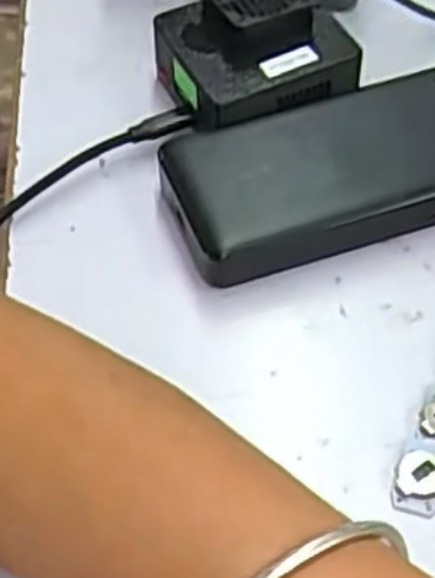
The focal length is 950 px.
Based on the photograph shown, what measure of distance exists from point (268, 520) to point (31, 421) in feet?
0.237

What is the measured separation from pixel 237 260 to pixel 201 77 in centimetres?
10.4

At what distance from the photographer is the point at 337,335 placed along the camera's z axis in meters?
0.389

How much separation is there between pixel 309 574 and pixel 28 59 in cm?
34.4

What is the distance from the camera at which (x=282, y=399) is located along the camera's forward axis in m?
0.370

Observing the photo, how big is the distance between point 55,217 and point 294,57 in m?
0.130

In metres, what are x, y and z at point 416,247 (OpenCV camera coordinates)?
(0.086, -0.017, 0.416)

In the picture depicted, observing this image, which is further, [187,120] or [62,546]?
[187,120]

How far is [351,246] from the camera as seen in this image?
1.355ft

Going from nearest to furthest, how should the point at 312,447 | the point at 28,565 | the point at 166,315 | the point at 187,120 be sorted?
the point at 28,565
the point at 312,447
the point at 166,315
the point at 187,120

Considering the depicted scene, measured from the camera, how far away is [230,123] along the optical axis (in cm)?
43.5

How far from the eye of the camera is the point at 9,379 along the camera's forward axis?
265mm

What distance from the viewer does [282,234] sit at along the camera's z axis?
0.396 metres

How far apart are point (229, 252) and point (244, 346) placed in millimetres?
38

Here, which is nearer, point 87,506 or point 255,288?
point 87,506

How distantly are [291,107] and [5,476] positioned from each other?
0.242 metres

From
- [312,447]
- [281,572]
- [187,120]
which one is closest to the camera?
[281,572]

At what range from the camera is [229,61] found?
0.450m

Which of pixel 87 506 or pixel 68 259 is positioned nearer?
pixel 87 506

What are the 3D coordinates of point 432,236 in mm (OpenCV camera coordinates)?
(94, -22, 420)

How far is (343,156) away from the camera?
16.20 inches

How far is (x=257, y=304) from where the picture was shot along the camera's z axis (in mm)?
403

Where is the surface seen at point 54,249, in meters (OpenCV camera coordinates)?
(-0.072, -0.017, 0.423)
